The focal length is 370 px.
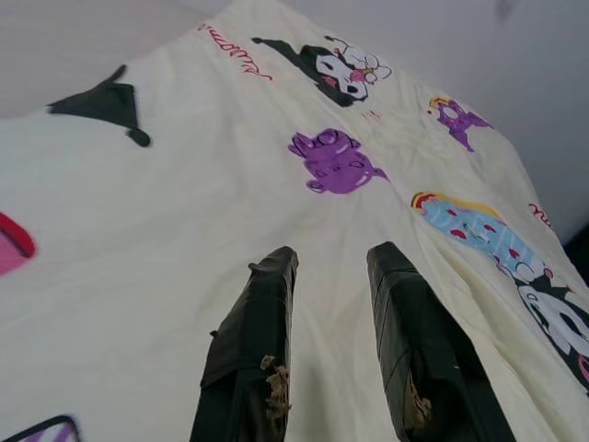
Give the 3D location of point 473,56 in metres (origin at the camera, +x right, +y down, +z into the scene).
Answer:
(0.381, -0.342, 0.798)

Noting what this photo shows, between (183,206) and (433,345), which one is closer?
(433,345)

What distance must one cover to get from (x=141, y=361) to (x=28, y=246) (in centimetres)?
9.0

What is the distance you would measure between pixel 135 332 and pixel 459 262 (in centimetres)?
26.1

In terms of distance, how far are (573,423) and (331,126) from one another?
350mm

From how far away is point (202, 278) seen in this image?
0.686 feet

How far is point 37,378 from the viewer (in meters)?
0.141

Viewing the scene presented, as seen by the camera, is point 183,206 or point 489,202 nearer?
point 183,206

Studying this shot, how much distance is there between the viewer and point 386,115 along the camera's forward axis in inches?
22.62

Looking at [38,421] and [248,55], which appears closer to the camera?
[38,421]

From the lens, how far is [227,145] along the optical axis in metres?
0.333

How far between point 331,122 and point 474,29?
52.7cm

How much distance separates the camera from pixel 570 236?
948mm

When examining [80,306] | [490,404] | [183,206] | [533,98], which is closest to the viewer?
[490,404]

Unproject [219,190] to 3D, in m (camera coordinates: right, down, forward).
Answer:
(-0.057, -0.020, 0.281)

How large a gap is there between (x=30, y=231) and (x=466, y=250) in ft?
1.079

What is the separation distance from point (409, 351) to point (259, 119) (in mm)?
359

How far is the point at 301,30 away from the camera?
2.217 ft

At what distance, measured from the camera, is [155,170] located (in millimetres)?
271

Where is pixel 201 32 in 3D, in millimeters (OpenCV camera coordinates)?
(-138, -268, 543)

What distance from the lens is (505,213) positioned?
1.514ft

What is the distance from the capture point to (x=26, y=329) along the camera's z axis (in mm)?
156

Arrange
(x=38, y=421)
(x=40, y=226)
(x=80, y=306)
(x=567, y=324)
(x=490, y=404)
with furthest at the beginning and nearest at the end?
(x=567, y=324), (x=40, y=226), (x=80, y=306), (x=38, y=421), (x=490, y=404)
